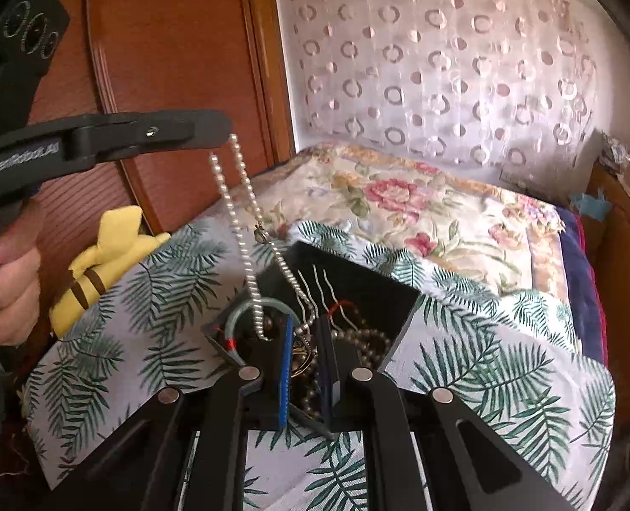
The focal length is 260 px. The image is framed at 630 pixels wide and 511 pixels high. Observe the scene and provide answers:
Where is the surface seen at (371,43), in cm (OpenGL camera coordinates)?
(41.2, 148.5, -133.9)

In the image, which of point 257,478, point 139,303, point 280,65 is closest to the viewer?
point 257,478

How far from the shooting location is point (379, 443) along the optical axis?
50 millimetres

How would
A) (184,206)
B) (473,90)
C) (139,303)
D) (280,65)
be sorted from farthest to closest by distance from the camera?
(280,65), (473,90), (184,206), (139,303)

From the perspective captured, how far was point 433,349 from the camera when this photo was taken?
0.21m

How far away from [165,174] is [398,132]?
1604 millimetres

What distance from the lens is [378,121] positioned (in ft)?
5.72

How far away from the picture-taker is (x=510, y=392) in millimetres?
161

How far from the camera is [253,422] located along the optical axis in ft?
0.21

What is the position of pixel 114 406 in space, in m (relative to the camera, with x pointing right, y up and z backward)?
(-0.208, -0.158, -0.177)

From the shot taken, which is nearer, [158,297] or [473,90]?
[158,297]

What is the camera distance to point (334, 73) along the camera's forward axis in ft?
5.36

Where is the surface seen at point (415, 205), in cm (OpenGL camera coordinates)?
(37.1, 18.6, -90.1)

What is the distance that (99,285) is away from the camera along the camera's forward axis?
1.502 ft

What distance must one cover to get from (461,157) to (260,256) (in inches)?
71.55

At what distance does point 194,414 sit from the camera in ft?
0.20

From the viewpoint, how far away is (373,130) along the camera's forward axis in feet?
5.92

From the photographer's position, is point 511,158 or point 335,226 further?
point 511,158

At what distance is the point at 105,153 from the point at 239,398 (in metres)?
0.09

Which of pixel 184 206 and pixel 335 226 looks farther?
pixel 184 206

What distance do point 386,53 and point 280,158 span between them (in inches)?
43.44

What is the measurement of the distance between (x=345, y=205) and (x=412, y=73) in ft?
4.21

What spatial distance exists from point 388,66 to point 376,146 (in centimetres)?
66.1
